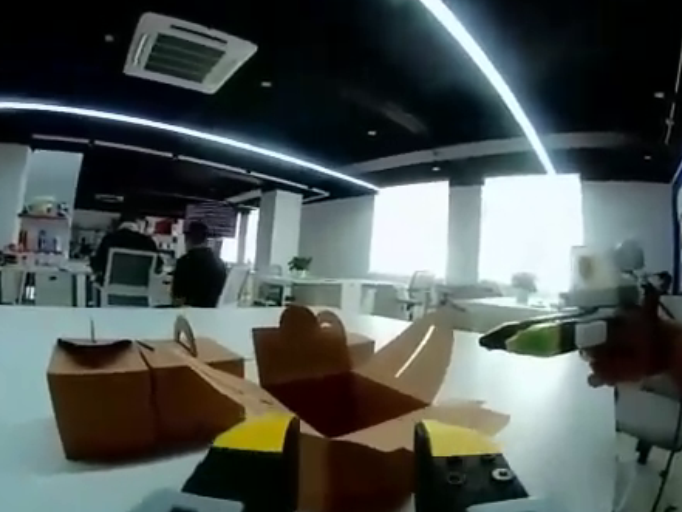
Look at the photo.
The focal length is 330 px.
Between the open brown paper box at pixel x=356, y=409 and the spot at pixel x=282, y=194, the object deeper in the scene is the spot at pixel x=282, y=194.
Looking at the spot at pixel x=429, y=75 and the spot at pixel x=622, y=221, what sits nearer the lens is the spot at pixel x=429, y=75.
The spot at pixel x=297, y=260 sits 15 feet from the camera.
The open brown paper box at pixel x=356, y=409 and the spot at pixel x=297, y=260 sit about 15 feet from each other.
From the spot at pixel x=622, y=221 to the spot at pixel x=308, y=430 it is 16 feet.
